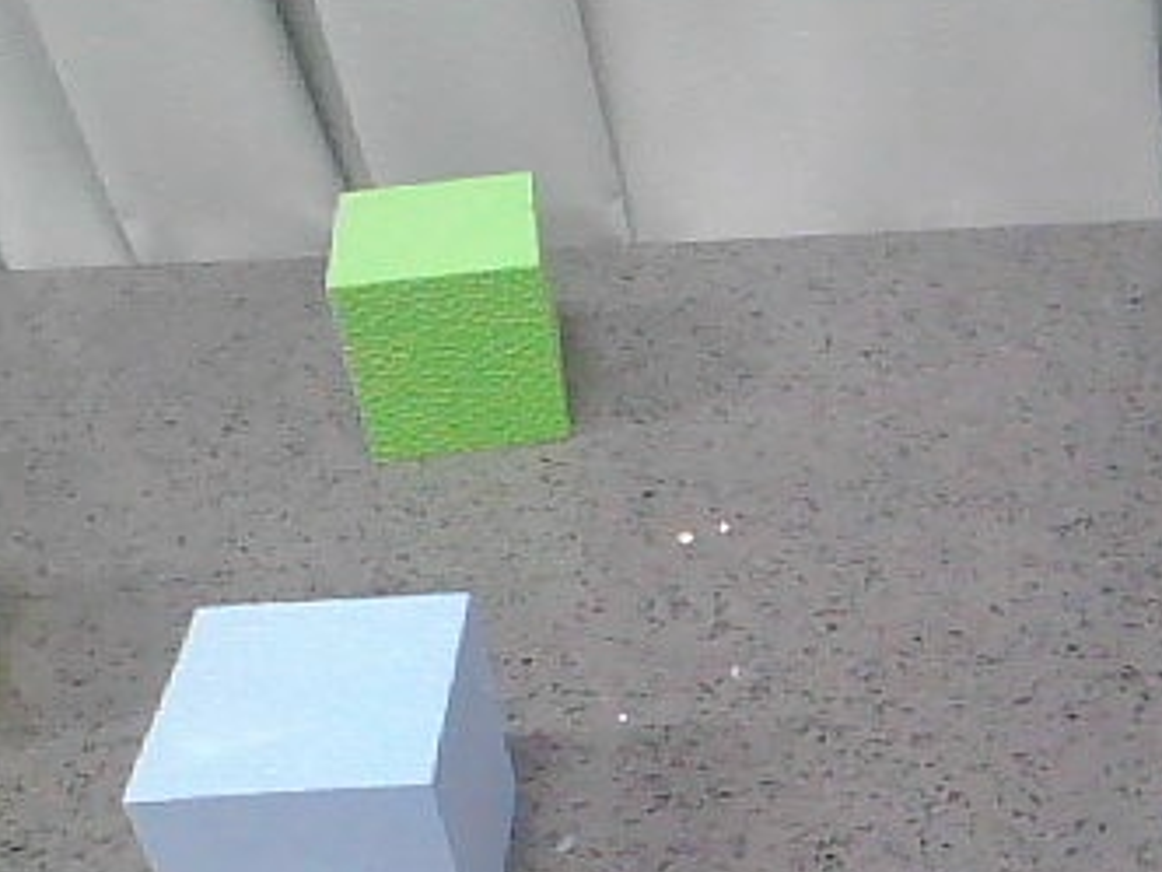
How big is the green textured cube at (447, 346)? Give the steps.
True size ≈ 8.1 cm
Edge pixels: (426, 186), (461, 450)
Size in pixels = sqrt((461 - 426)^2 + (450 - 186)^2) = 266 px
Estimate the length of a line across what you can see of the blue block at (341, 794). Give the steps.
True size ≈ 8.6 cm
Edge pixels: (127, 806), (511, 785)
Size in pixels = sqrt((511 - 127)^2 + (806 - 785)^2) = 385 px
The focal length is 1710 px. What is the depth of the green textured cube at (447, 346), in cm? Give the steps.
Depth = focal length * true size / size in pixels = 1710 * 8.1 / 266 = 52.1 cm
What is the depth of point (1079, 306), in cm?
58.0
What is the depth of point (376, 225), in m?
0.518
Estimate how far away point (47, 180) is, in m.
0.626
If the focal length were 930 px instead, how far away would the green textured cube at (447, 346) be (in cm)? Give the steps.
Depth = focal length * true size / size in pixels = 930 * 8.1 / 266 = 28.3 cm
